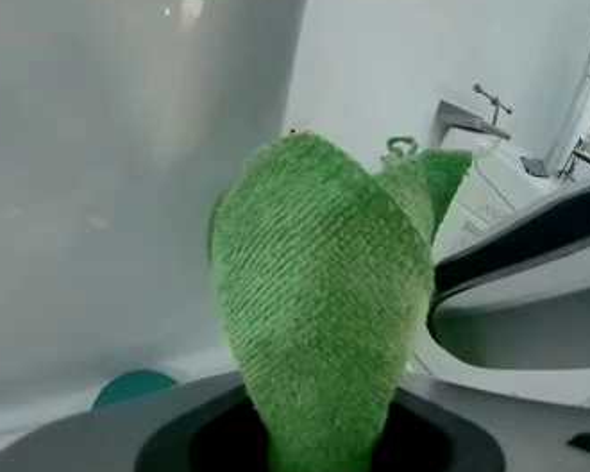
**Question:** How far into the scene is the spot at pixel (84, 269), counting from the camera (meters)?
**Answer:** Approximately 0.091 m.

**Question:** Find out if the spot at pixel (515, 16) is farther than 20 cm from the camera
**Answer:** yes

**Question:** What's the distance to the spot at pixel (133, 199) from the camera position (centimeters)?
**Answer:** I'd say 9.0 cm.

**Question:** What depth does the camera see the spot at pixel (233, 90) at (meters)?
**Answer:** 0.089 m, roughly.

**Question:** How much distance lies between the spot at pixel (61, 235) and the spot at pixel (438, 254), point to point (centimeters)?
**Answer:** I'd say 58.4 cm.

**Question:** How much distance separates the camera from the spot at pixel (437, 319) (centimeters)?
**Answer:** It's roughly 8.0 cm from the lens.

